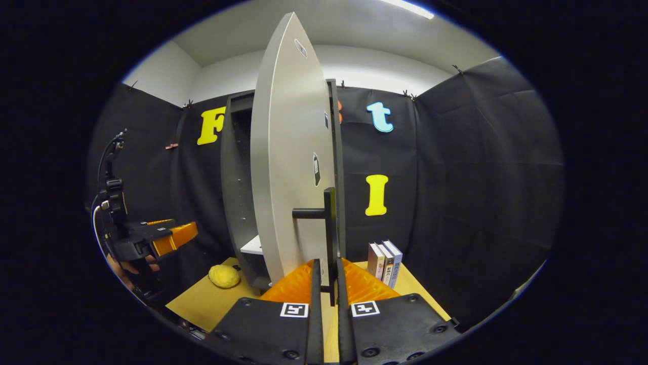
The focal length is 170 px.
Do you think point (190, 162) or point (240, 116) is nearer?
point (240, 116)

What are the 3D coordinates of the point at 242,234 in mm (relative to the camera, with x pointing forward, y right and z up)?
(252, -148, -98)

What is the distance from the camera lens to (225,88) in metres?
0.475

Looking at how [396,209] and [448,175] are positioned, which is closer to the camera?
[448,175]

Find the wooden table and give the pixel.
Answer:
(202, 304)

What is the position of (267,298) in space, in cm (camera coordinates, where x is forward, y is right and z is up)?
(6.4, -3.1, -6.9)

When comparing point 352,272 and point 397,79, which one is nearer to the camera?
point 352,272

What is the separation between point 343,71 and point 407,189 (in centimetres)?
61.3

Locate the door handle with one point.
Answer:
(328, 233)

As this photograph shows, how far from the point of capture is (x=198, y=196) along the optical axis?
46.4cm

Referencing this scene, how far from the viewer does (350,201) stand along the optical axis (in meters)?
0.507

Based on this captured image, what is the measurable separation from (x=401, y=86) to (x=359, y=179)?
1.797 feet

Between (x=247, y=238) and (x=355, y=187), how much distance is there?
35.6cm

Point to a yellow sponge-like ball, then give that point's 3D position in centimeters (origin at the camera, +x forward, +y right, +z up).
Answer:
(224, 275), at (26.2, -22.6, -22.6)

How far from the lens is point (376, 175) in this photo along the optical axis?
1.667 ft

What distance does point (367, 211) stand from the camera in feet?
1.674

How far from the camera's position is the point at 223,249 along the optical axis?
48.3cm

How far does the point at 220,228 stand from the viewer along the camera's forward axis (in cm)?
48.2

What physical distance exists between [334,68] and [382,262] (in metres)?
0.795

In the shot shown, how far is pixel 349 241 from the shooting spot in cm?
51.5
